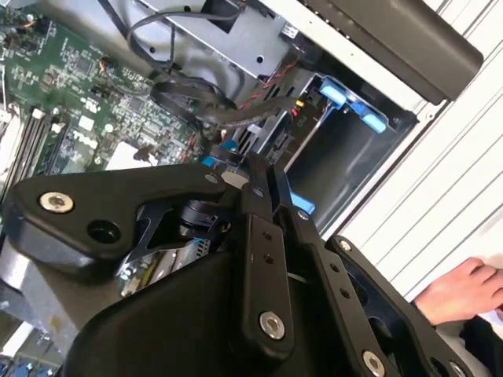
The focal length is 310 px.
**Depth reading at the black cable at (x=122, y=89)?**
approximately 313 millimeters

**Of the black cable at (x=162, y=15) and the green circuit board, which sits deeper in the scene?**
the green circuit board

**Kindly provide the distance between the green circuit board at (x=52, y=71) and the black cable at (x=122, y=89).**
approximately 71 millimeters

